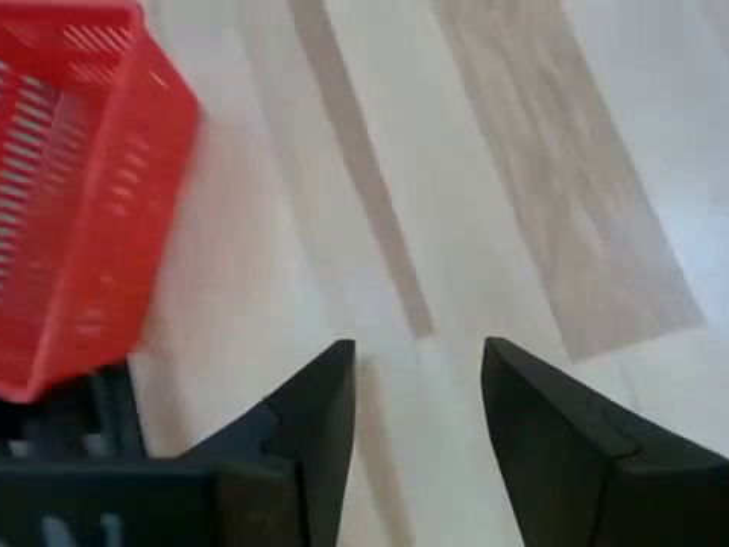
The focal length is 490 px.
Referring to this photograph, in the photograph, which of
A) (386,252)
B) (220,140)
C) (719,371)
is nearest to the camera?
(719,371)

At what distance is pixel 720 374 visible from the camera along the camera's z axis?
0.548ft

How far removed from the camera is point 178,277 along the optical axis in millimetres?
244

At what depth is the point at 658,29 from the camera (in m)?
0.190

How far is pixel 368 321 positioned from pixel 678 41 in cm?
16.4

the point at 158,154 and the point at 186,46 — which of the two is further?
the point at 186,46

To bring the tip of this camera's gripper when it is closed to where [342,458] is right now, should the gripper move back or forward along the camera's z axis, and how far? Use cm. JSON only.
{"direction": "back", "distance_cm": 2.4}

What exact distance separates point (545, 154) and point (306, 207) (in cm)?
10.6

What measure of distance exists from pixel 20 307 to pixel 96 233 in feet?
0.342

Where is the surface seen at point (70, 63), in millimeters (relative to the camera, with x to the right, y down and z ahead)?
(-151, -109, 252)

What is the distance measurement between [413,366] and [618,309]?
81 millimetres

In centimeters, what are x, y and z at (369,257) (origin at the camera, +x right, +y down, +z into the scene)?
(0.2, -0.7, 21.4)

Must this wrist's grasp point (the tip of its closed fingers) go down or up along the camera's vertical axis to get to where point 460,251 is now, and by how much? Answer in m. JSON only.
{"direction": "up", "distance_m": 0.028}

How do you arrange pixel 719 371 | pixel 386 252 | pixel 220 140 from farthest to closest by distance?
1. pixel 220 140
2. pixel 386 252
3. pixel 719 371

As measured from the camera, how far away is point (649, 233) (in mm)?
181

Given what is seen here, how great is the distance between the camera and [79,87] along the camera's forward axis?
0.271m

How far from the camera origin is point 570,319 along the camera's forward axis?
0.185m

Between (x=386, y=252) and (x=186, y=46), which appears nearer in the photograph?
(x=386, y=252)

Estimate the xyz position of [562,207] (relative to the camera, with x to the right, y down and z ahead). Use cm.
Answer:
(7.8, -2.6, 19.2)

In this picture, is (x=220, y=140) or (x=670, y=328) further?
(x=220, y=140)

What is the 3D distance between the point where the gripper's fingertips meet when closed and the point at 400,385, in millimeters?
97

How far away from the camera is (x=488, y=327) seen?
0.194 metres

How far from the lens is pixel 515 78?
0.673 feet

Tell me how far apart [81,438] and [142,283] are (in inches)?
3.02

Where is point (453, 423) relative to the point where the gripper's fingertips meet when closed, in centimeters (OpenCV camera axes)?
(2.4, 4.0, 8.4)

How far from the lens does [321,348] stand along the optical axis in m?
0.215

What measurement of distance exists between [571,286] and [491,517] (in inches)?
3.66
